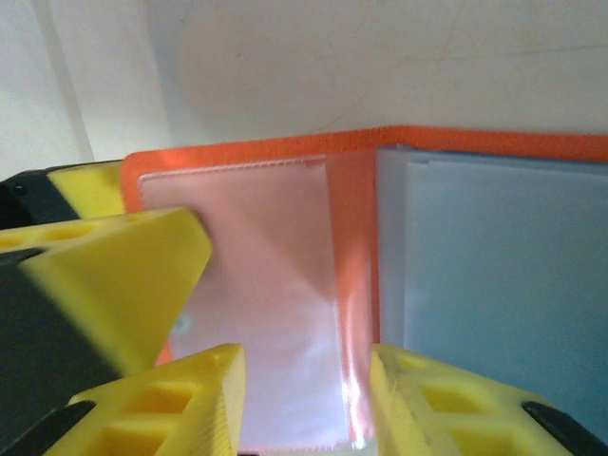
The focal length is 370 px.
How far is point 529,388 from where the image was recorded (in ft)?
0.266

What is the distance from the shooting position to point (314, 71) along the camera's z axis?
0.366 ft

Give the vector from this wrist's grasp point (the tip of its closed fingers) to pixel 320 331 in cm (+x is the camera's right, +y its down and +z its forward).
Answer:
(0.4, -0.2, 2.1)

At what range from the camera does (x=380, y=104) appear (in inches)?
3.78

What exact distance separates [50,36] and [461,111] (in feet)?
1.885

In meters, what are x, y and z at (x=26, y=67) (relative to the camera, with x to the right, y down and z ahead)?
(-0.348, -0.202, 0.466)

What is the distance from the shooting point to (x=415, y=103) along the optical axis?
0.288 ft

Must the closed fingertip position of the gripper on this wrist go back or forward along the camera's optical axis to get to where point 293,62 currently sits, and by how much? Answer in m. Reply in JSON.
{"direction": "forward", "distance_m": 0.024}

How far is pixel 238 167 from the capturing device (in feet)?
0.328

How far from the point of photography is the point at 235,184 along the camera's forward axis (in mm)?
102

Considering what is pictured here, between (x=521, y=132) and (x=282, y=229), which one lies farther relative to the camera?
(x=282, y=229)

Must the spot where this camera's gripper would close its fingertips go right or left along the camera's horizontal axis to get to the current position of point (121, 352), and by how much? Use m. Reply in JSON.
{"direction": "left", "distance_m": 0.039}

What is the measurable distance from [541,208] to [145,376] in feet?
0.272

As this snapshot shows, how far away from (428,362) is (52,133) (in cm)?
57.7

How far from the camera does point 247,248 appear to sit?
10.8cm

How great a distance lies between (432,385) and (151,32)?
0.731ft

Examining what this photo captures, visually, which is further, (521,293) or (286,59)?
(286,59)

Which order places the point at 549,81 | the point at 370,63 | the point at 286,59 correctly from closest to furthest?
the point at 549,81 → the point at 370,63 → the point at 286,59

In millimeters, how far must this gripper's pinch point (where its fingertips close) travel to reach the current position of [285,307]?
22

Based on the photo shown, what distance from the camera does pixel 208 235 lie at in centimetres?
10.8

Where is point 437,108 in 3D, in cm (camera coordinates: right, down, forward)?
(3.0, -2.7, 8.4)

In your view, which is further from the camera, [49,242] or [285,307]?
[285,307]

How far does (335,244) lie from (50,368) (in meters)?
0.071

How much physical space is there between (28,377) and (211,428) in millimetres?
38

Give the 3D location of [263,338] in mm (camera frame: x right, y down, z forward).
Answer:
(-12, 35, 117)

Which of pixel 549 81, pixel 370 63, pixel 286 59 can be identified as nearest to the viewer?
pixel 549 81

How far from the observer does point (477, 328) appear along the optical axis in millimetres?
87
